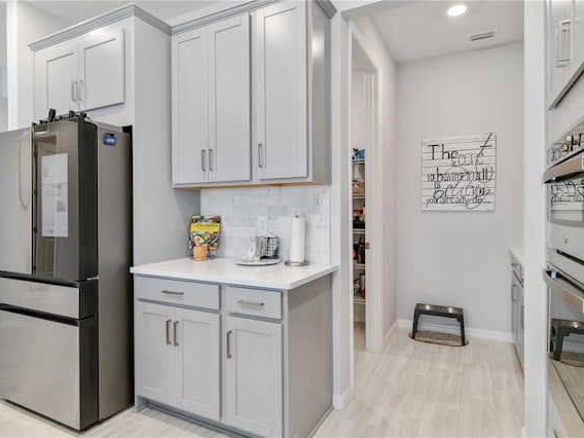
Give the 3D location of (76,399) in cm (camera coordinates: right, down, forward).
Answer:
(-122, 103, 205)

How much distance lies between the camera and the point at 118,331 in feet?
7.42

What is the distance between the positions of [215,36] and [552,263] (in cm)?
228

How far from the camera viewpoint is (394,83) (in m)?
3.86

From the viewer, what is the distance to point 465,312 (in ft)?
12.1

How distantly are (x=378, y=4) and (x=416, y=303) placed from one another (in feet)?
9.48

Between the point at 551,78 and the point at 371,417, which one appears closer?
the point at 551,78

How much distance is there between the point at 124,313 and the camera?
7.56 ft

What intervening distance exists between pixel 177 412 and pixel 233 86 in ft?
6.78

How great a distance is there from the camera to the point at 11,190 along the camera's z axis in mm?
2299

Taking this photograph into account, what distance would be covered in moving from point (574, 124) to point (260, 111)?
1553 mm

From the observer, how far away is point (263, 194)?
8.47 ft

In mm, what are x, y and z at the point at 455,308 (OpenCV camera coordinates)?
(1647, 904, 3630)

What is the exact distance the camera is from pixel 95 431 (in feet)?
6.79

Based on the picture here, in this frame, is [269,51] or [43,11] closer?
[269,51]

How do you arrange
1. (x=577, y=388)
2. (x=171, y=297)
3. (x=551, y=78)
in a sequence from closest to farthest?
(x=577, y=388), (x=551, y=78), (x=171, y=297)

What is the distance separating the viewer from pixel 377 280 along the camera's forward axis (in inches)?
127

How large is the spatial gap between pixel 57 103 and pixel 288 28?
187 cm

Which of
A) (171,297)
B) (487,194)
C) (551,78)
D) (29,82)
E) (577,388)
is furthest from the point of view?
(487,194)

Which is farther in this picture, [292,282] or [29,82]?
[29,82]

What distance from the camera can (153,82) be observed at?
247 centimetres

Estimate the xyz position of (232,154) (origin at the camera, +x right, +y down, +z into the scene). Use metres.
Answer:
(-0.38, -0.41, 2.33)

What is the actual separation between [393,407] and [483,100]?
117 inches
